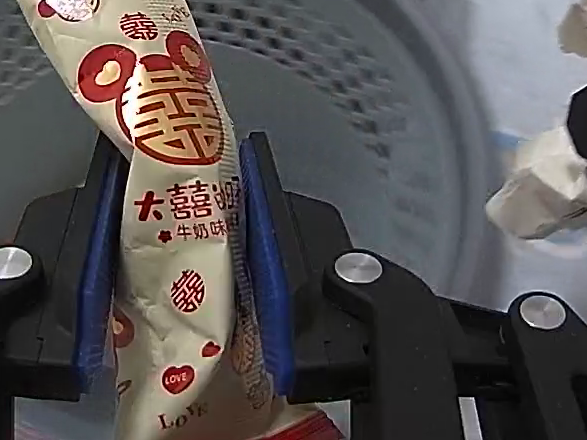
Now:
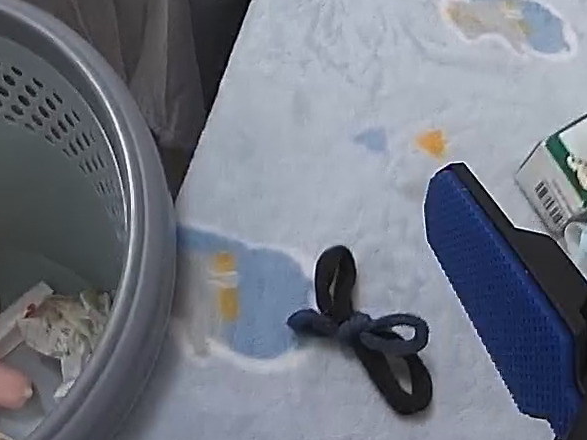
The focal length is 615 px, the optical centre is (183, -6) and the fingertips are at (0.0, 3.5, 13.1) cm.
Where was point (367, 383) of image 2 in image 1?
out of view
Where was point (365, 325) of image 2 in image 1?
out of view
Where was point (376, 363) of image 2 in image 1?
out of view
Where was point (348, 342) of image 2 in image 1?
out of view
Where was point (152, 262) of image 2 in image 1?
[486, 164]
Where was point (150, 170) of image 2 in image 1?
[467, 73]
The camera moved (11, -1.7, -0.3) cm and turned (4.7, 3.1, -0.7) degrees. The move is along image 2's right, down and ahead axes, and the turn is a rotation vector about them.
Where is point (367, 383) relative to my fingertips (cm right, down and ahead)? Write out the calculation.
Match in image 1: out of view, so can't triangulate
Depth ≈ 18.3 cm
Right of the camera ≈ 6.7 cm
Down from the camera ≈ 14.1 cm
From the fingertips = (right, down, depth) − fingertips = (6.7, 14.1, 18.3) − (0.0, 3.5, 13.1) = (6.7, 10.6, 5.2) cm
Would closing now pinch that exact spot? no
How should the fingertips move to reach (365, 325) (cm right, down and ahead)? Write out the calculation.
Match in image 1: out of view, so can't triangulate
Depth ≈ 18.9 cm
Right of the camera ≈ 6.5 cm
Down from the camera ≈ 11.7 cm
From the fingertips = (right, down, depth) − fingertips = (6.5, 11.7, 18.9) − (0.0, 3.5, 13.1) = (6.5, 8.2, 5.8) cm
Would closing now pinch that exact spot? no
